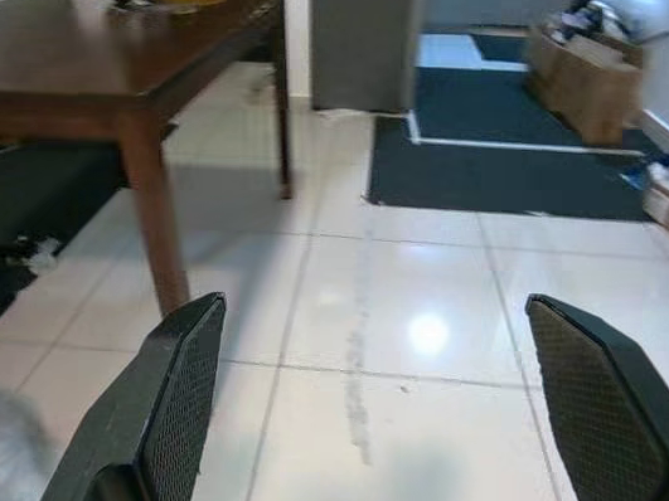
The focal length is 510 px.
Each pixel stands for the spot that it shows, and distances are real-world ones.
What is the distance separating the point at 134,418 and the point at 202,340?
2.4 centimetres

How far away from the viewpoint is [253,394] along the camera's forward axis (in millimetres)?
1084

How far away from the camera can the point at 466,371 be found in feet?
3.757

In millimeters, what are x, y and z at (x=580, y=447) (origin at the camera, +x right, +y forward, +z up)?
(43, 90, -34)

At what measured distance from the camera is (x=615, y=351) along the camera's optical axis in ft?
0.278

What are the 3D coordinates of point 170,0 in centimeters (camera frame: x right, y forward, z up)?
(-40.5, 124.6, 61.8)

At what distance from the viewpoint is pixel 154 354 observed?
0.085m

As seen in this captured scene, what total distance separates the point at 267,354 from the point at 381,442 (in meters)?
0.327

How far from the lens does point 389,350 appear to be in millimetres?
1191

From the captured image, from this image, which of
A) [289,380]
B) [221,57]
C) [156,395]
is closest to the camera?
[156,395]

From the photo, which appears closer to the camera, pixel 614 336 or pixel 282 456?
pixel 614 336

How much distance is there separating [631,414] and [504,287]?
4.493 ft

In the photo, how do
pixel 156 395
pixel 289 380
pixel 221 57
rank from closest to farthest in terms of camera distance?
pixel 156 395
pixel 221 57
pixel 289 380

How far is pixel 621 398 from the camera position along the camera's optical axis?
0.079 metres

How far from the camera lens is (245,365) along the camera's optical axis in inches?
45.10

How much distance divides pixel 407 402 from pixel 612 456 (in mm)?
1043

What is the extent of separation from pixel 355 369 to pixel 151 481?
43.35 inches

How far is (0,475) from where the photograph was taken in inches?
32.86

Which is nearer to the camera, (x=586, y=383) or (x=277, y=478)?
(x=586, y=383)

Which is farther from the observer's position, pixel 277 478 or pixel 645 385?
pixel 277 478

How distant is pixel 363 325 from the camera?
1.254m

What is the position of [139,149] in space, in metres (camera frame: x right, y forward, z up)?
(-0.266, 0.689, 0.138)

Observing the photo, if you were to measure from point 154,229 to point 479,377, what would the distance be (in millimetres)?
761
